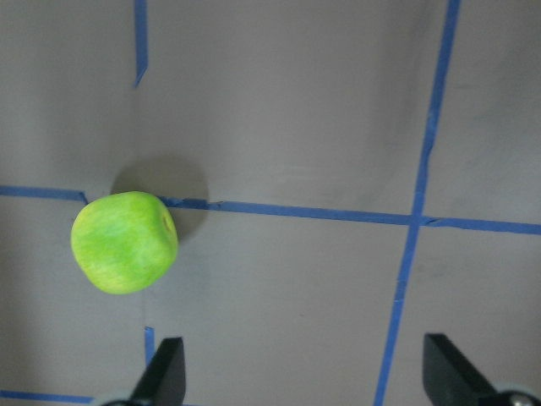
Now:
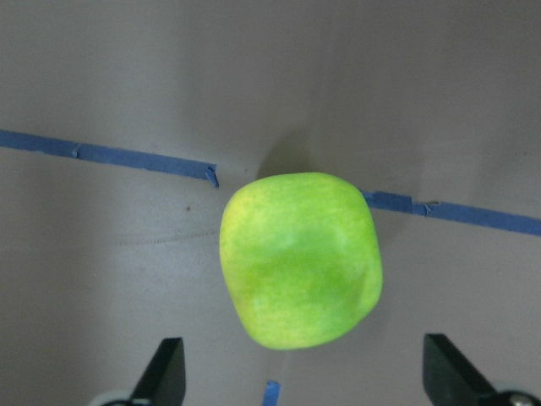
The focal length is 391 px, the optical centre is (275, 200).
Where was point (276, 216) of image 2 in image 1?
[96, 218]
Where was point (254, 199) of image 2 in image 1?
[87, 210]
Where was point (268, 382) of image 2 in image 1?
[145, 328]
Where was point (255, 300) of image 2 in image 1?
[87, 266]
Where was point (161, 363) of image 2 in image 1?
on the gripper
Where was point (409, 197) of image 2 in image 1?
[205, 200]
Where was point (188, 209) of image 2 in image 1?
[72, 220]
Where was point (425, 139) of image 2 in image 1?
[204, 164]
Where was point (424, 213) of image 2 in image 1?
[216, 208]
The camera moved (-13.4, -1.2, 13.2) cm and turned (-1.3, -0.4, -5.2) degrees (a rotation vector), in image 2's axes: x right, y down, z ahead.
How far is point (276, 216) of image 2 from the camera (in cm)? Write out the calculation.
In image 1: (96, 218)
Lens distortion: small
With the camera's turn undone = (96, 218) rotated by (1.3, 0.4, 5.2) degrees = (99, 193)
Disparity in x = 99 - 276 = -177 px
Pixels from centre = 99 - 275 = -176 px
Depth = (focal length · move right - pixels from centre · move ahead) / disparity = (391 · (-13.4) - (-176) · 13.2) / (-177) = (-5239.4 - (-2323.2)) / (-177) = -2916.2 / (-177) = 16.5 cm
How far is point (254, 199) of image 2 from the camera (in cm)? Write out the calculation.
In image 1: (87, 210)
Lens distortion: small
With the camera's turn undone = (87, 210) rotated by (1.3, 0.4, 5.2) degrees = (91, 184)
Disparity in x = 91 - 254 = -163 px
Pixels from centre = 91 - 275 = -184 px
Depth = (focal length · move right - pixels from centre · move ahead) / disparity = (391 · (-13.4) - (-184) · 13.2) / (-163) = (-5239.4 - (-2428.8)) / (-163) = -2810.6 / (-163) = 17.2 cm
